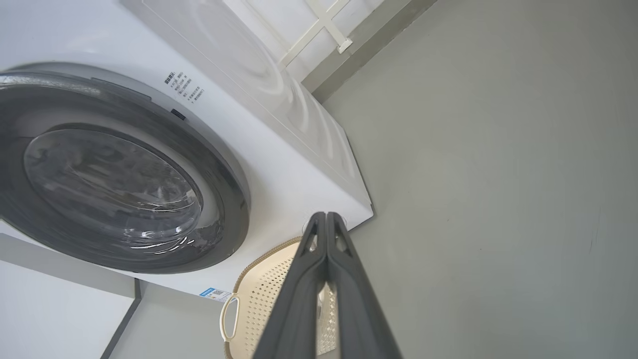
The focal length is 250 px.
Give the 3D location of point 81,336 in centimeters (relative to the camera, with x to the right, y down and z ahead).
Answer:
(-132.1, 88.2, 128.9)

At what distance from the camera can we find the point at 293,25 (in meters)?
0.994

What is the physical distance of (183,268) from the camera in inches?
21.60

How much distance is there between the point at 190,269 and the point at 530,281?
24.61 inches

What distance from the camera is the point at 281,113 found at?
0.456m

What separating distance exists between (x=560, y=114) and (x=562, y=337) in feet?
1.144

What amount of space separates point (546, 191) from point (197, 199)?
0.573 meters

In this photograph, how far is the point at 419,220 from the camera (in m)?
0.487

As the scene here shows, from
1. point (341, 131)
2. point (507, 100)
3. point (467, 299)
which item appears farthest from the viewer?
point (341, 131)

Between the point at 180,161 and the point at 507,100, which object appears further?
the point at 507,100

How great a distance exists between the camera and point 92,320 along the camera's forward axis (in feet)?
4.273

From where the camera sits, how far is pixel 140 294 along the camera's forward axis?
1429 millimetres

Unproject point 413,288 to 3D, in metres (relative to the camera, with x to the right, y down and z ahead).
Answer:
(0.168, 0.192, 0.425)

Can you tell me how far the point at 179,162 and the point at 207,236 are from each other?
7.51 inches

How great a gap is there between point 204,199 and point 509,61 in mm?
704

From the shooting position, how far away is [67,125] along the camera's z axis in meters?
0.323

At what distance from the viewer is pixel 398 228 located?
512mm

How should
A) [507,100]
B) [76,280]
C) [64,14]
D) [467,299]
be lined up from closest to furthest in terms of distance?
[64,14], [467,299], [507,100], [76,280]

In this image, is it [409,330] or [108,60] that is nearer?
[108,60]

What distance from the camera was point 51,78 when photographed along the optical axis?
262 millimetres

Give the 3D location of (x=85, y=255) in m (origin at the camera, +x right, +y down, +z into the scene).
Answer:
(-0.495, 0.164, 0.502)

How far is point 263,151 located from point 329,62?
81.1 centimetres

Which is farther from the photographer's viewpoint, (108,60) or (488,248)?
(488,248)
